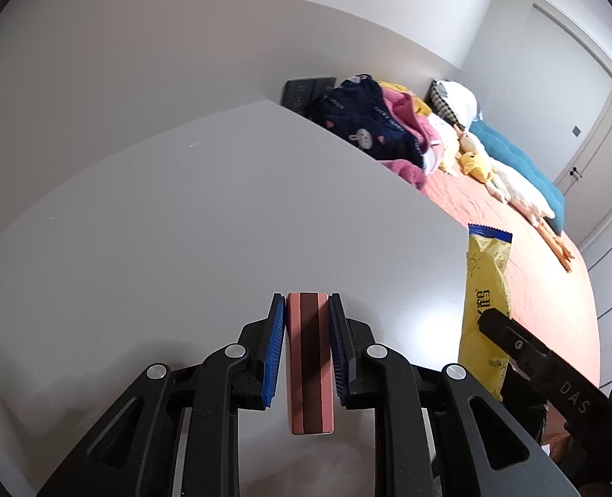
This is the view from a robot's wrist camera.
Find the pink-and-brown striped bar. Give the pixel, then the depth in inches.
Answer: [309, 367], 3.9 in
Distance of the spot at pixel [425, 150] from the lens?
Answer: 20.6 in
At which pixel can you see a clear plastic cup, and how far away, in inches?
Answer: This image doesn't seem to have a clear plastic cup in it.
